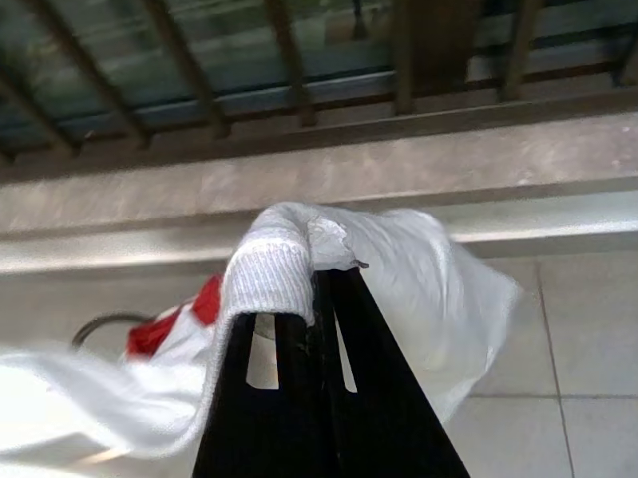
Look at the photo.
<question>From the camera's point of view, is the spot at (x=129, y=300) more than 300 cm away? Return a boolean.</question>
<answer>False</answer>
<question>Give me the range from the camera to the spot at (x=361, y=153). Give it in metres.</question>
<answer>0.753 m.</answer>
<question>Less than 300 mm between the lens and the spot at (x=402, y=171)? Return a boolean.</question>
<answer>False</answer>
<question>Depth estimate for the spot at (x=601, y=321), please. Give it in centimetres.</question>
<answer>87.4 cm.</answer>
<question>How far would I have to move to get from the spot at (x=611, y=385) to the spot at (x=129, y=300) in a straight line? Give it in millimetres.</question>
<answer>862 mm.</answer>
